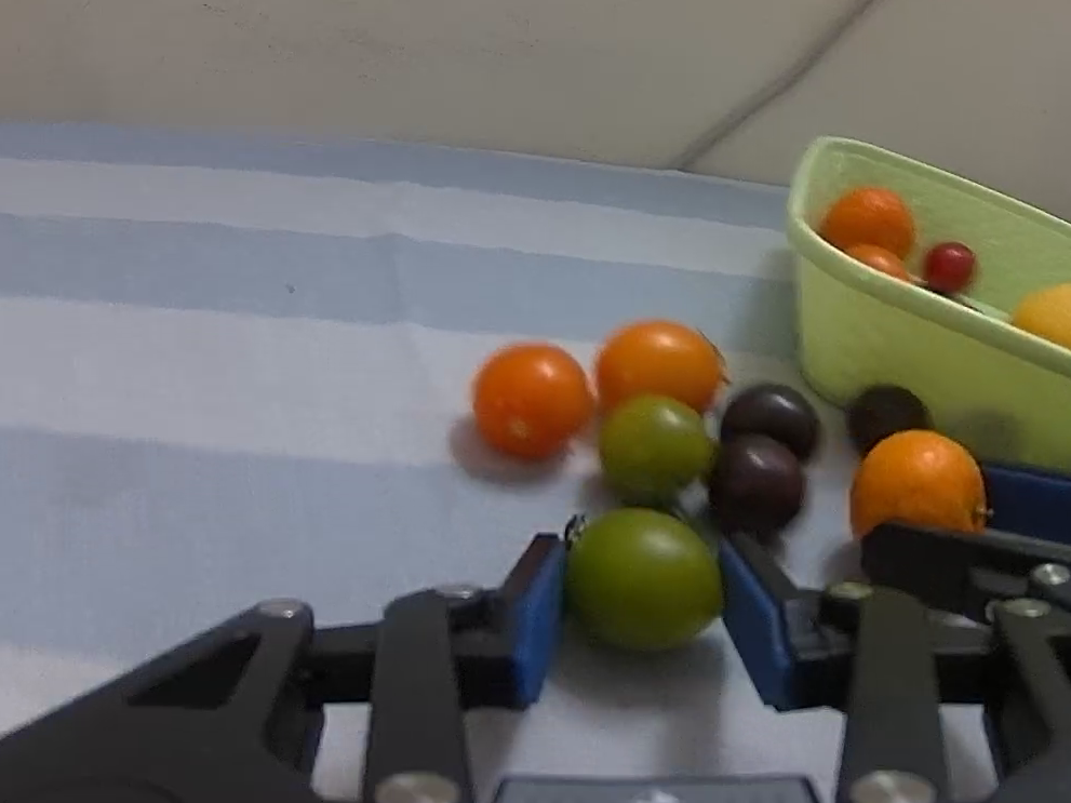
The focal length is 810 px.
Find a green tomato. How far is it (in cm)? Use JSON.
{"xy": [643, 581], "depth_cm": 14.1}
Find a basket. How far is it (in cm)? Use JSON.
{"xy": [906, 365], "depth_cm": 23.7}
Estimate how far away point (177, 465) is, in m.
0.166
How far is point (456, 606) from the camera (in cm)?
10.5
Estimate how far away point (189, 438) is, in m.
0.174
